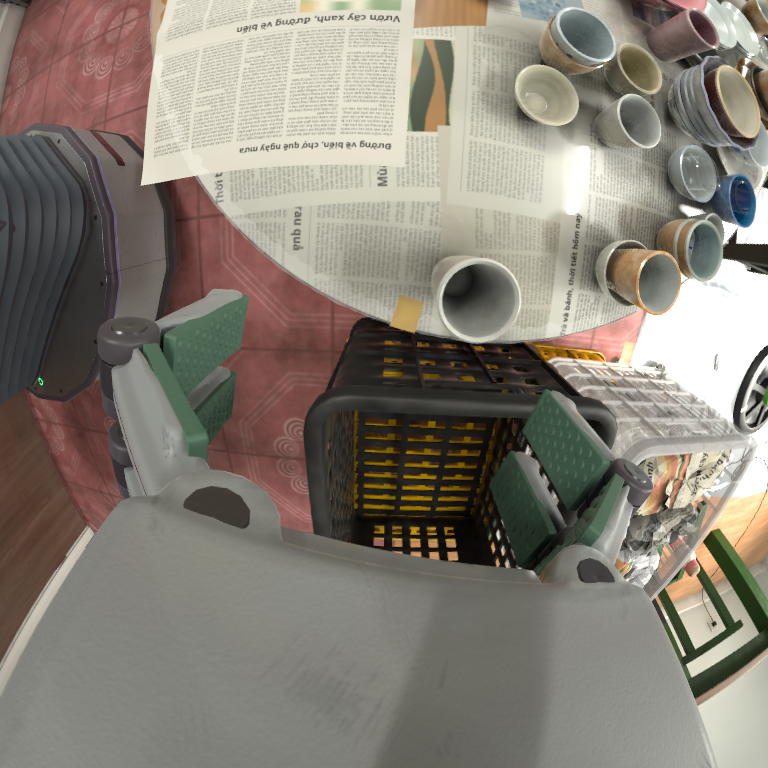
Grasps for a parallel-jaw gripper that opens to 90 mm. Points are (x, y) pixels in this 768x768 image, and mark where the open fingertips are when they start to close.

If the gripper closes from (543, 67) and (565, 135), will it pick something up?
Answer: Yes

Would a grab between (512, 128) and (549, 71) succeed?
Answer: Yes

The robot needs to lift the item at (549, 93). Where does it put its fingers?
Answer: [[506, 71], [564, 136]]

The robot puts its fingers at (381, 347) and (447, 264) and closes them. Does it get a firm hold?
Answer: No

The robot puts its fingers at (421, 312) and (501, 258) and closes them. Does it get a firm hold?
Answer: Yes

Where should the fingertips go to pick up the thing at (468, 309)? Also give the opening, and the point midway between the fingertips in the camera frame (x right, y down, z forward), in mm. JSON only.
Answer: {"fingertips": [[429, 319], [492, 249]], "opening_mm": 84, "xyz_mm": [67, -87, 293]}

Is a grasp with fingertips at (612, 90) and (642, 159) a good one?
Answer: Yes

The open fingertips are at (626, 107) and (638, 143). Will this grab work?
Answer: No

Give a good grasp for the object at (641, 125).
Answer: [[606, 91], [637, 160]]

